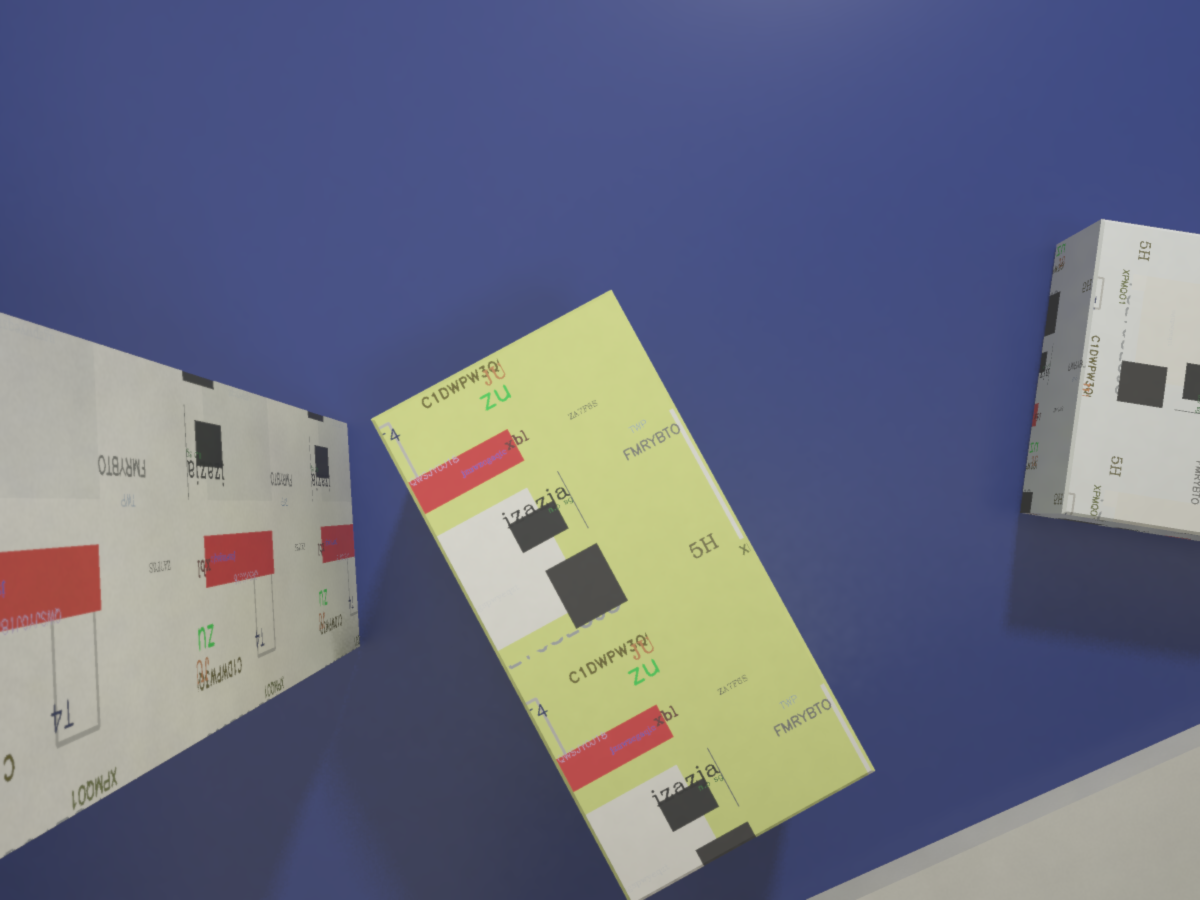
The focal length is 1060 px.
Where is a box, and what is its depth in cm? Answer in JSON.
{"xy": [622, 597], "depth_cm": 23.9}
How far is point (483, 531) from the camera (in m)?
0.240
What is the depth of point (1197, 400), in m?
0.289
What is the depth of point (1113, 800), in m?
0.300
